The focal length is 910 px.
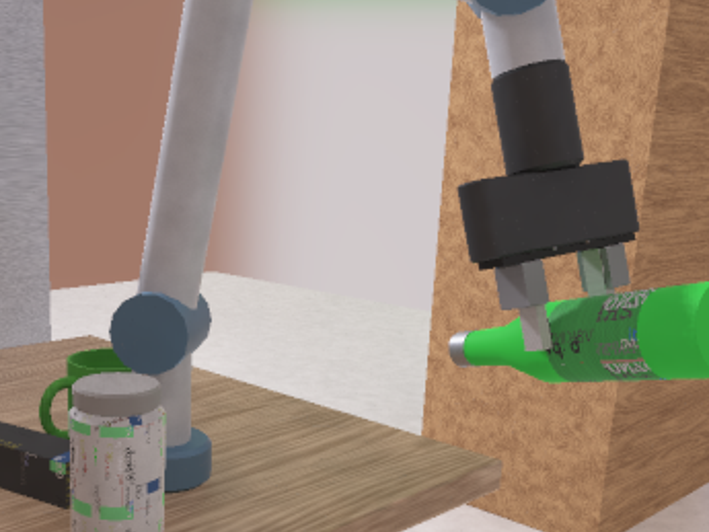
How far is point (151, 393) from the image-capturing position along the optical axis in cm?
56.5

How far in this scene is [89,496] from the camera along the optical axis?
0.557m

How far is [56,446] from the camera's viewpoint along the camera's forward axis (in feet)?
2.254

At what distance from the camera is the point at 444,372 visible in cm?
271.3

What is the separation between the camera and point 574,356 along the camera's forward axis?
658mm

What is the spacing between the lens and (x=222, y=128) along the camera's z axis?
0.690m

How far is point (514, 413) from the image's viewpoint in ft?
8.460
